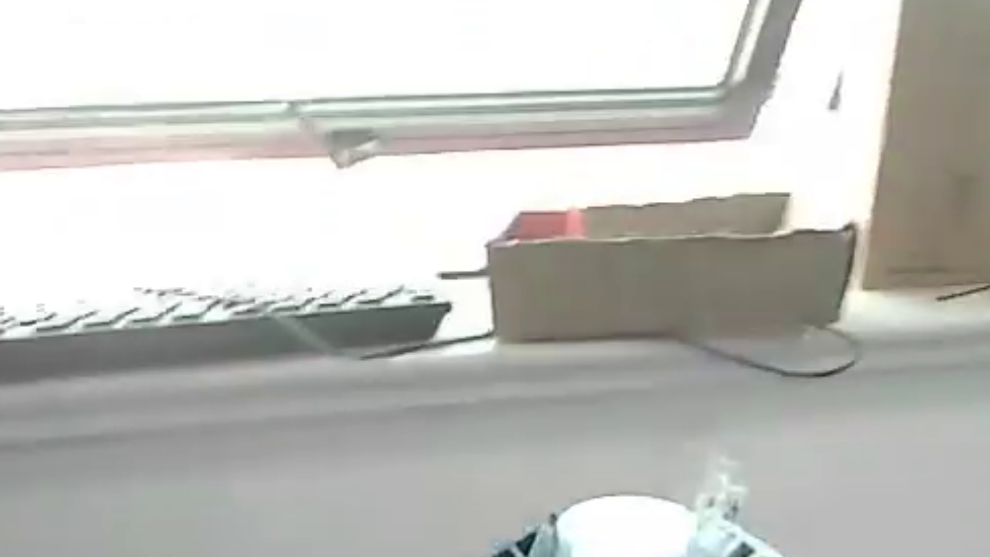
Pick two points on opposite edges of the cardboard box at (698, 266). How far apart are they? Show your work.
Physical span: about 19.4 cm
Opposite edges: (491, 275), (851, 261)
Span in the image = sqrt((851 - 491)^2 + (275 - 261)^2) = 360 px
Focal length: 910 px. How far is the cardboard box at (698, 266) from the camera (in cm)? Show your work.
Distance = focal length * physical span / span in the image = 910 * 19.4 / 360 = 49.0 cm
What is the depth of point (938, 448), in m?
0.574
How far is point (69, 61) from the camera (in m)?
0.671
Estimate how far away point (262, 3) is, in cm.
67.4
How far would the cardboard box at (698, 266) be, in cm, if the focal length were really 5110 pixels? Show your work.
Distance = focal length * physical span / span in the image = 5110 * 19.4 / 360 = 275.4 cm
